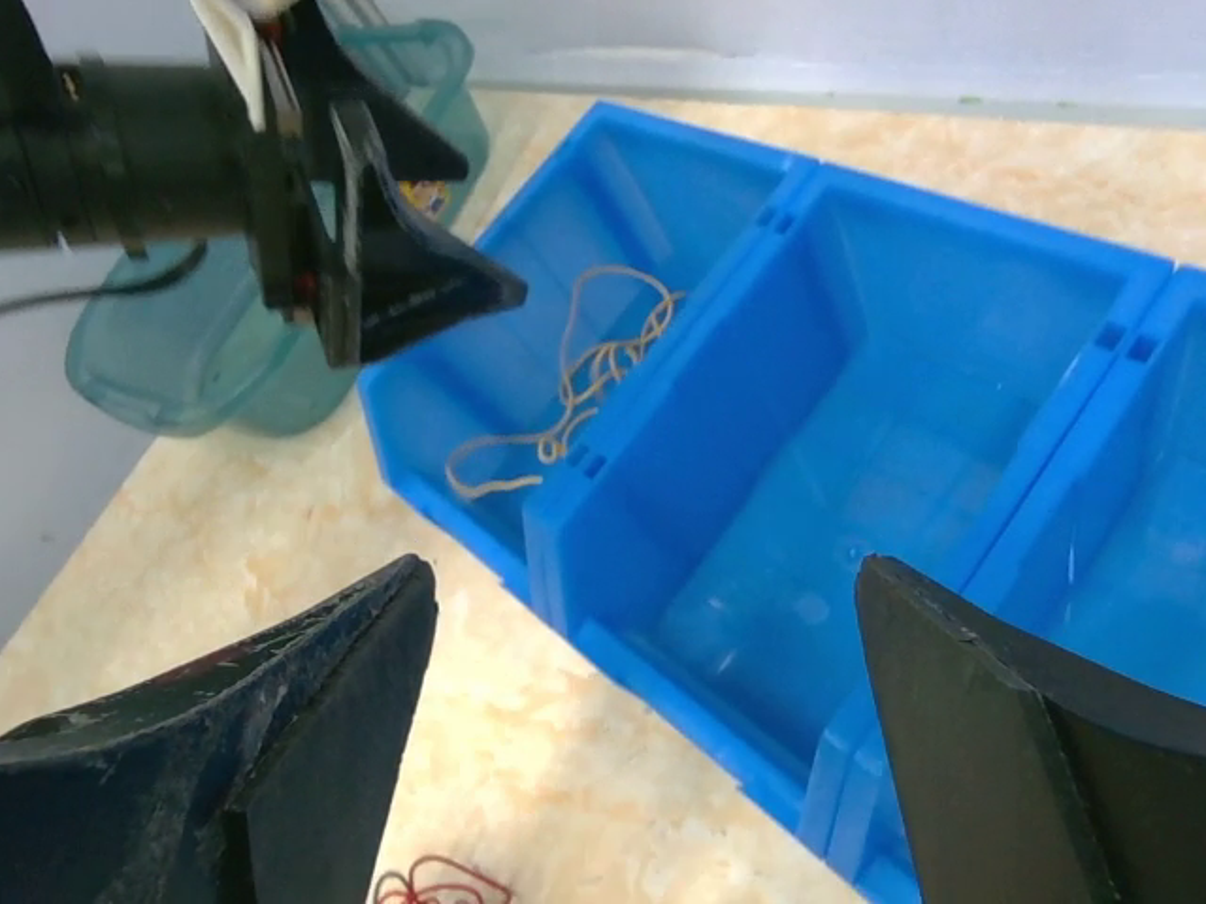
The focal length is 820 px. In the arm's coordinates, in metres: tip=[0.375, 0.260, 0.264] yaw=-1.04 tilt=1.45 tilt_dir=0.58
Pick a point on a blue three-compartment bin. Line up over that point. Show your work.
Blue three-compartment bin: pixel (945, 387)
Going straight down, the gripper lands at: (814, 744)
Offset right in the image ≈ 0.066 m
Offset up in the image ≈ 0.189 m
Image right, in the arm's axes = (cos(yaw), sin(yaw)) = (cos(-1.04), sin(-1.04)) = (0.506, -0.862)
Image up, in the arm's axes = (-sin(yaw), cos(yaw)) = (0.862, 0.506)
Move = offset right * image right + offset up * image up = 0.066 * (0.506, -0.862) + 0.189 * (0.862, 0.506) = (0.196, 0.039) m
Target = tip + move = (0.375, 0.260) + (0.196, 0.039) = (0.571, 0.299) m
Length of the move = sqrt(0.196^2 + 0.039^2) = 0.200 m
Lined up to begin with (within 0.02 m)? 0.200 >= 0.02, so no
